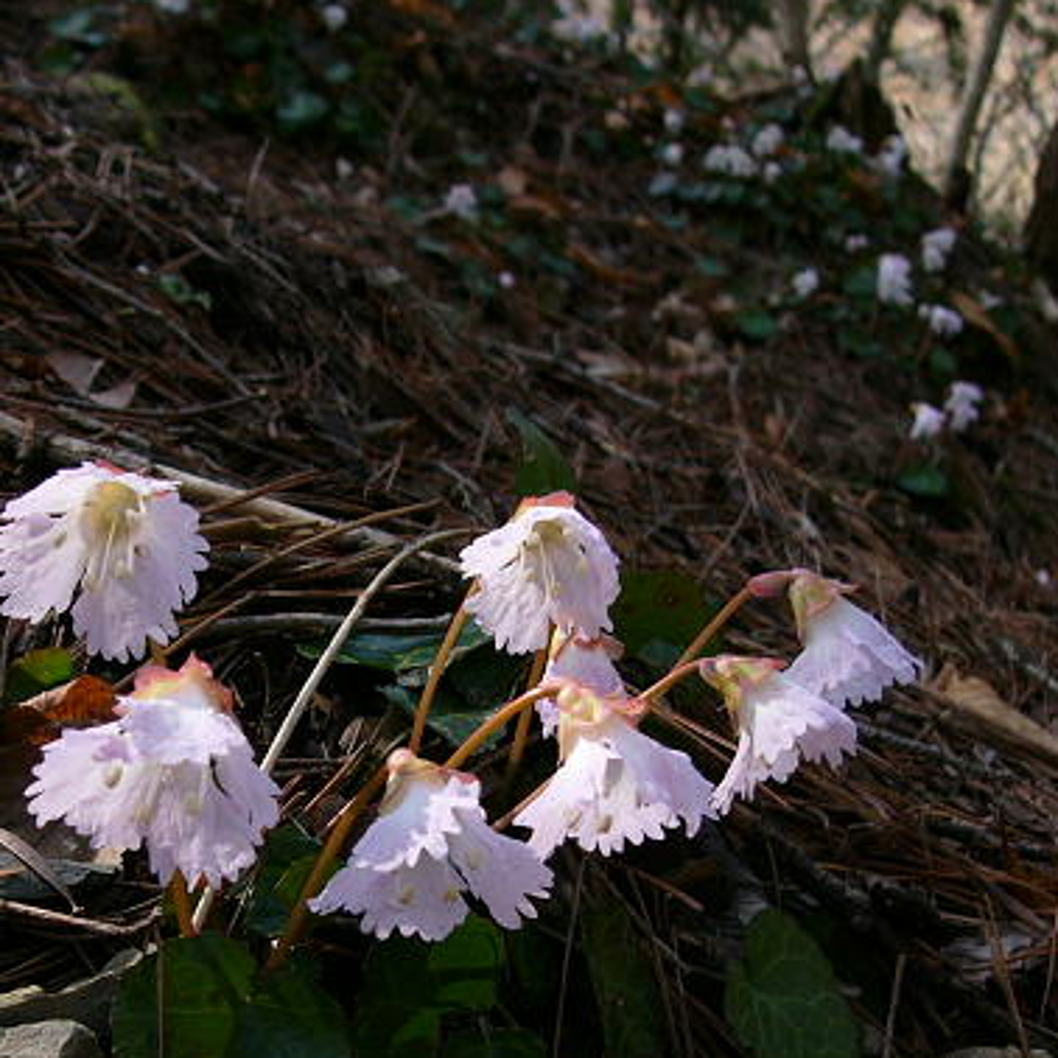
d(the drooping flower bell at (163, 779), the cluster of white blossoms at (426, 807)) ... 28 mm
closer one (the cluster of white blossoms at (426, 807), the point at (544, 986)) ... The cluster of white blossoms at (426, 807)
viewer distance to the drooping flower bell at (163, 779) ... 181 mm
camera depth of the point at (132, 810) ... 181 mm
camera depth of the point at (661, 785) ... 185 mm
